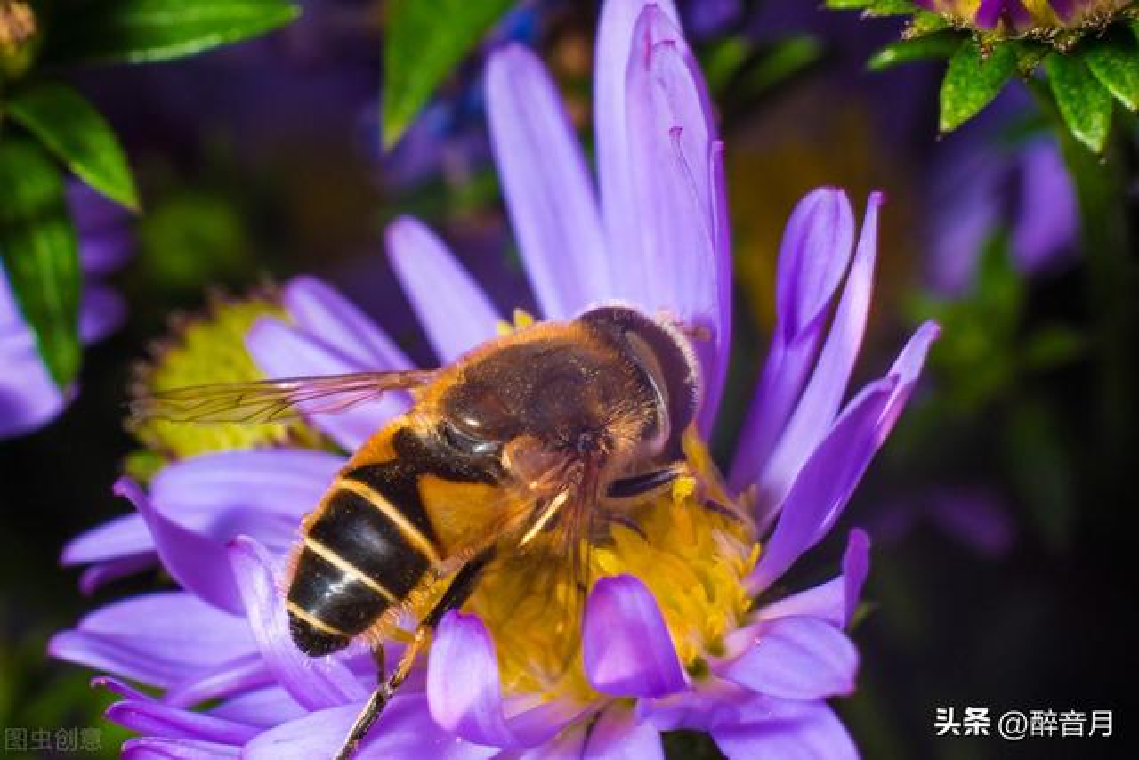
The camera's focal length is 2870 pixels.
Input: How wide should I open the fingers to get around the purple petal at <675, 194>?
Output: 0.1 inches
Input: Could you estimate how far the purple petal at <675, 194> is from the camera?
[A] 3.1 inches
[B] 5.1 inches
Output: [A] 3.1 inches
